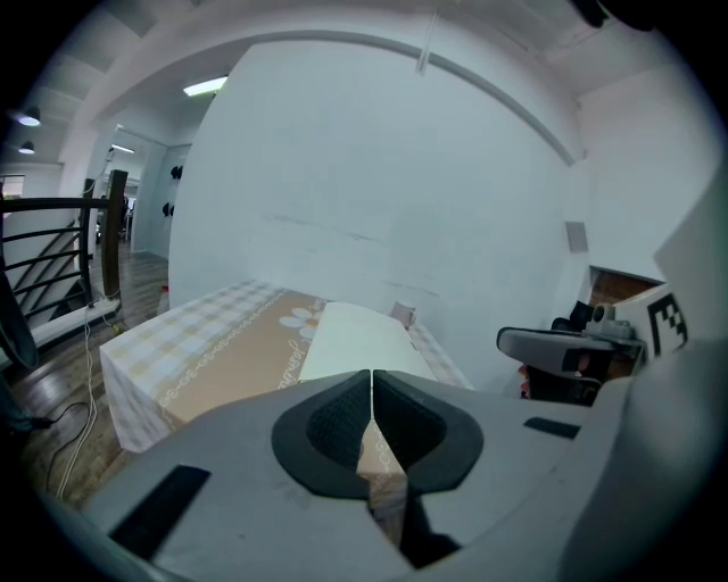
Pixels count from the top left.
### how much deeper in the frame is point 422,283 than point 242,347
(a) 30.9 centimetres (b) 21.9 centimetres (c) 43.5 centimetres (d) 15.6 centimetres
(c)

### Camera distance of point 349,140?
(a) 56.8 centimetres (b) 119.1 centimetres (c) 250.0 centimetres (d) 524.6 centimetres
(a)

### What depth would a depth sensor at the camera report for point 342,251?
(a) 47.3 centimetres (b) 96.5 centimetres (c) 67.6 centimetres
(c)

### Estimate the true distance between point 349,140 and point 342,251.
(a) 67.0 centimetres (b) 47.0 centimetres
(b)

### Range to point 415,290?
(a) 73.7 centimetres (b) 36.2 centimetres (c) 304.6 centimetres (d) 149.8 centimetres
(a)

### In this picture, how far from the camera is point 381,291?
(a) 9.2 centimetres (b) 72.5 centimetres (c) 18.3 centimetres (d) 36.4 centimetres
(b)

